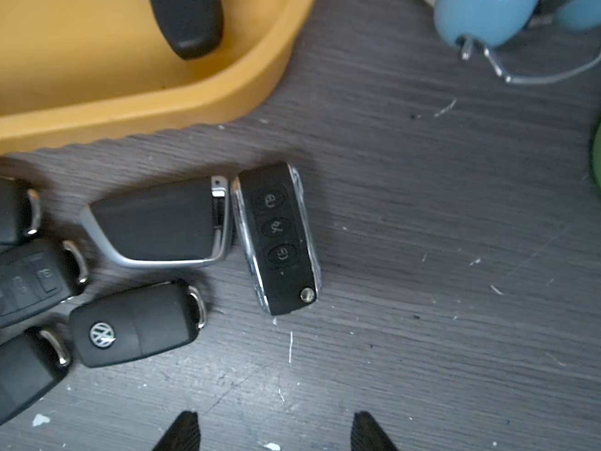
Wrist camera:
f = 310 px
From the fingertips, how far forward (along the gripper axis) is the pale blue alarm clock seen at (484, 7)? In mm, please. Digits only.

71

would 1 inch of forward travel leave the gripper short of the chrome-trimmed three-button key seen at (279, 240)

yes

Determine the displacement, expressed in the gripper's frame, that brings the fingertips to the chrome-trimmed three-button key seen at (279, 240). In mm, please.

4 to the left / 27 up / 68 forward

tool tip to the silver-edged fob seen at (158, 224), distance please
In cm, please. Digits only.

10.6

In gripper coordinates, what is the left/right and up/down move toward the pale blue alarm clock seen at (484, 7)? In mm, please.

70 to the right / 111 up

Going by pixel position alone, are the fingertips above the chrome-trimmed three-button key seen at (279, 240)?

no

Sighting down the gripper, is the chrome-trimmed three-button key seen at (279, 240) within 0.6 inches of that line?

no

